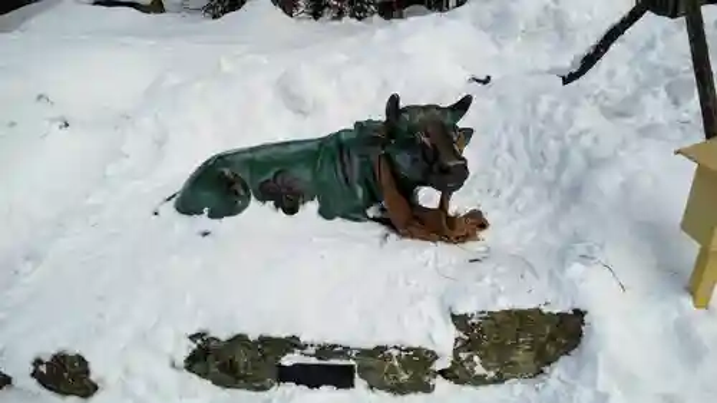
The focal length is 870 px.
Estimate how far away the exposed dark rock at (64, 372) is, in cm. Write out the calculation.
Edge pixels: (30, 375), (97, 384)
True size ≈ 18.5 cm
Size in pixels = sqrt((97 - 30)^2 + (384 - 375)^2) = 68 px
Depth = focal length * true size / size in pixels = 870 * 18.5 / 68 = 236.7 cm
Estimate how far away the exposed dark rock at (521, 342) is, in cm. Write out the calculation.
Edge pixels: (452, 350), (581, 339)
True size ≈ 35.1 cm
Size in pixels = sqrt((581 - 452)^2 + (350 - 339)^2) = 129 px
Depth = focal length * true size / size in pixels = 870 * 35.1 / 129 = 236.7 cm
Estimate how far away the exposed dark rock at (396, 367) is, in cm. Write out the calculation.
Edge pixels: (356, 367), (436, 372)
True size ≈ 21.8 cm
Size in pixels = sqrt((436 - 356)^2 + (372 - 367)^2) = 80 px
Depth = focal length * true size / size in pixels = 870 * 21.8 / 80 = 237.1 cm
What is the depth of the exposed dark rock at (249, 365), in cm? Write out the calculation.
Edge pixels: (189, 337), (300, 343)
True size ≈ 30.8 cm
Size in pixels = sqrt((300 - 189)^2 + (343 - 337)^2) = 111 px
Depth = focal length * true size / size in pixels = 870 * 30.8 / 111 = 241.4 cm
